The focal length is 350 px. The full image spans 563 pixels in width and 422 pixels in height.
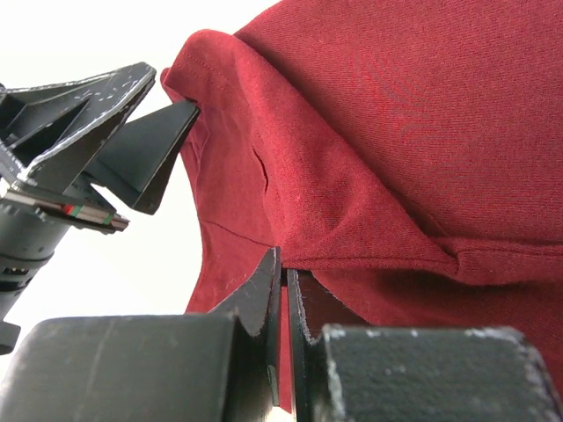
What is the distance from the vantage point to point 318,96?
15.3cm

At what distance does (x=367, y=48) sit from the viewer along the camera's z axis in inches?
5.24

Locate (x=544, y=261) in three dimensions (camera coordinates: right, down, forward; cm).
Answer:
(7.0, 1.2, 9.3)

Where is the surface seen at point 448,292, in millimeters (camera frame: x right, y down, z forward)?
(55, 26, 120)

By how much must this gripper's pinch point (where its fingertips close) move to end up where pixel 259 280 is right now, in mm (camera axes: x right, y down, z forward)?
(-8, 2, -44)

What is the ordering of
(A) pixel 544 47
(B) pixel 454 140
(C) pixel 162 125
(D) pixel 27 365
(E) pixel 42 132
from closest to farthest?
(D) pixel 27 365 → (A) pixel 544 47 → (B) pixel 454 140 → (E) pixel 42 132 → (C) pixel 162 125

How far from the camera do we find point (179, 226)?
0.374 m

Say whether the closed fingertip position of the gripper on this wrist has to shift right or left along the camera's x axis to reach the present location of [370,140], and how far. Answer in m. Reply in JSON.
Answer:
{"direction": "right", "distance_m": 0.034}

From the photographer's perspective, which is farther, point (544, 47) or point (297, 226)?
point (297, 226)

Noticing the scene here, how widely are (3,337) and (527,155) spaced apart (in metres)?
0.318

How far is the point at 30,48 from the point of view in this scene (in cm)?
45.2

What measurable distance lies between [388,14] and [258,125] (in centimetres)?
6.8

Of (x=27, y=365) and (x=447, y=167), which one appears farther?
(x=447, y=167)

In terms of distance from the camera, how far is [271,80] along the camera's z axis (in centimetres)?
15.6

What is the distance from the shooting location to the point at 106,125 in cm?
17.1

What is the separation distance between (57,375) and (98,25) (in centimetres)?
56.1

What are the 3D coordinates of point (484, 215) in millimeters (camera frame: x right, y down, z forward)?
(61, 0, 108)

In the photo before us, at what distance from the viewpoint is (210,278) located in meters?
0.282

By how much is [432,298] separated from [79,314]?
21.22 inches

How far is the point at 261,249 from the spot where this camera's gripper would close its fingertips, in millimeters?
59

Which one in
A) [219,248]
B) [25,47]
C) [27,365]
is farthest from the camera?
[25,47]

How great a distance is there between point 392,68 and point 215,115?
12.3 centimetres

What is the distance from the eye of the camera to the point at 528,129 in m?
0.096

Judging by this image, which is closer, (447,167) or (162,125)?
(447,167)

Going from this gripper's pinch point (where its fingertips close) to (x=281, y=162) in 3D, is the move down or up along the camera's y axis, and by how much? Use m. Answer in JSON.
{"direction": "up", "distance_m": 0.039}

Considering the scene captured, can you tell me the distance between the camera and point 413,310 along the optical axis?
12.9cm

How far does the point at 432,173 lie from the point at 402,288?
44 mm
